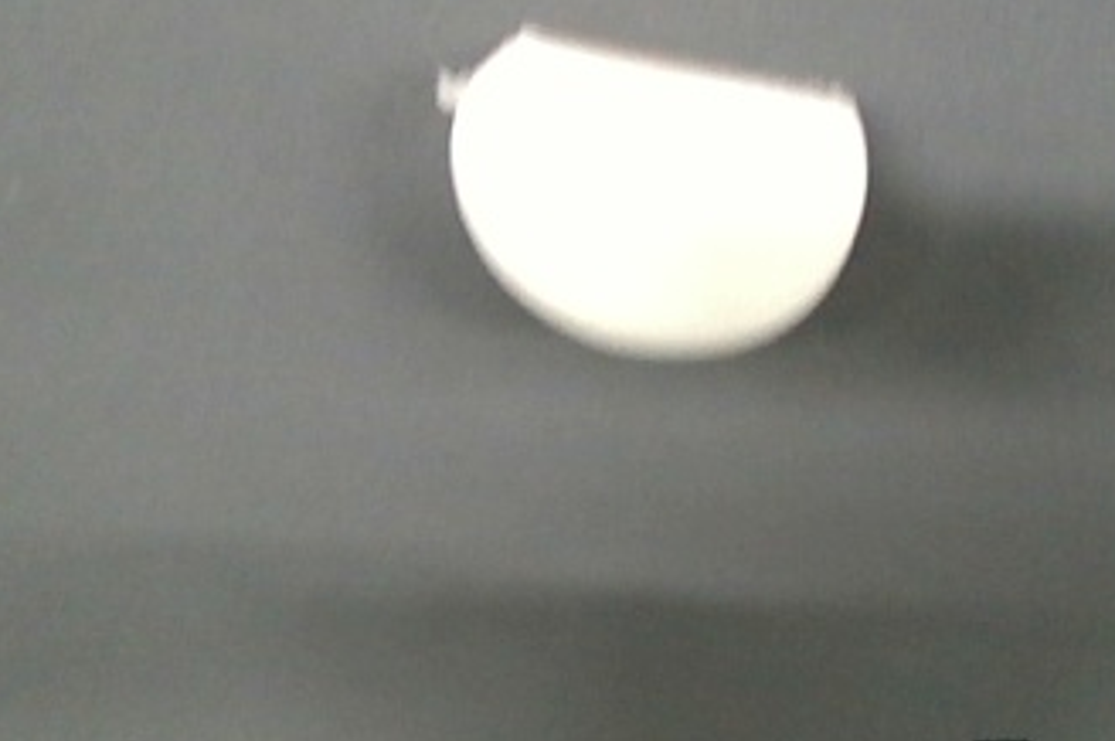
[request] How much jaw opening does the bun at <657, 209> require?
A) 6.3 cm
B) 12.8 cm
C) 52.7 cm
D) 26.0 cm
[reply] A
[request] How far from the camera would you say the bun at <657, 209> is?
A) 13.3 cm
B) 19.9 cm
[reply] B
